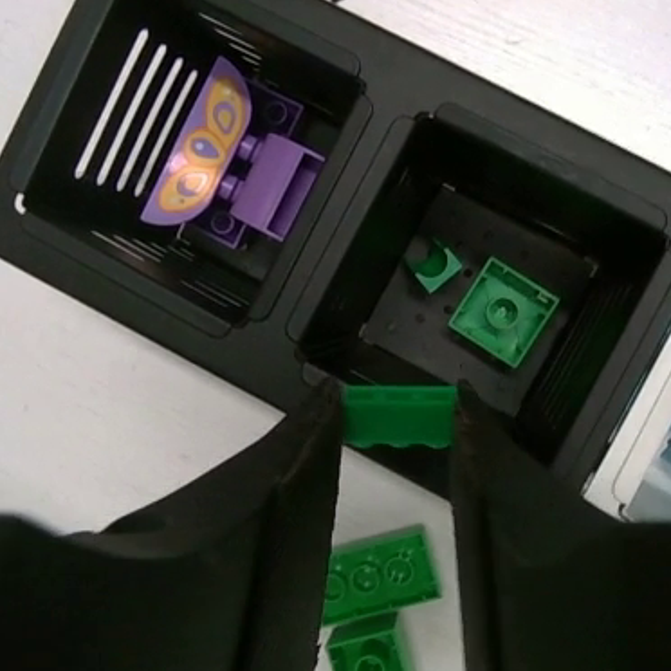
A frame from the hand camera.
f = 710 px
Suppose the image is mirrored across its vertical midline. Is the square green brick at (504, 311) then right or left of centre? left
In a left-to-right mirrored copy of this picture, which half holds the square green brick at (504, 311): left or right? left
